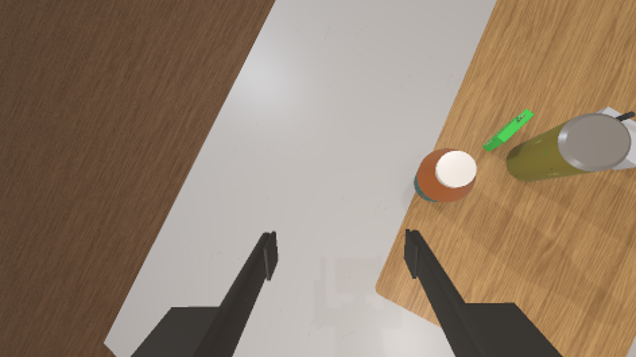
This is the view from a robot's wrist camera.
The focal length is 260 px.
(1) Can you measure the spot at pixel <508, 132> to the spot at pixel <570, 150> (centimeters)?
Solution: 8.2 cm
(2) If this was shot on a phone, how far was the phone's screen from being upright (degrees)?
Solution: 70 deg
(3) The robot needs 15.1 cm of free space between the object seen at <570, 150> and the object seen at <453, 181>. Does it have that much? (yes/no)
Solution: no
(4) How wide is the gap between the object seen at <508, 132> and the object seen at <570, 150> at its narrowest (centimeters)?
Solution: 1.8 cm
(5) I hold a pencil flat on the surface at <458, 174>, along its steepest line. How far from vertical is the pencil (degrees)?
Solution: 90 deg
